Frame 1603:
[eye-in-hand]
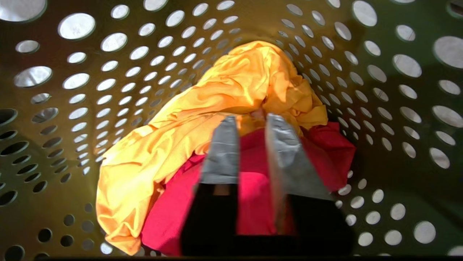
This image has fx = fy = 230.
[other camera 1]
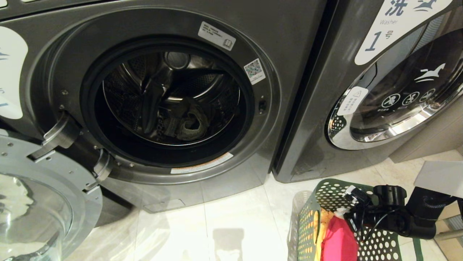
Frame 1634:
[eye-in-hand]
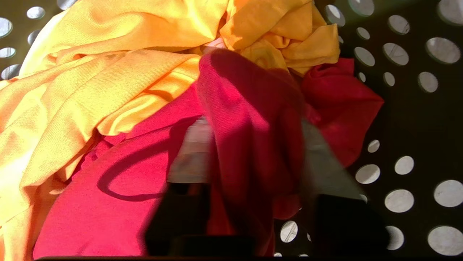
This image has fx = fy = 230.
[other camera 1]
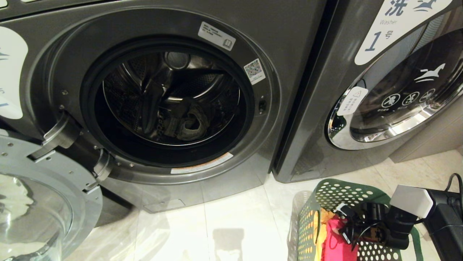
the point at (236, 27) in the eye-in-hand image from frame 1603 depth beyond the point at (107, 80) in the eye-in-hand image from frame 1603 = 2 inches
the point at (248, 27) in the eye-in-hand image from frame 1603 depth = 10 inches
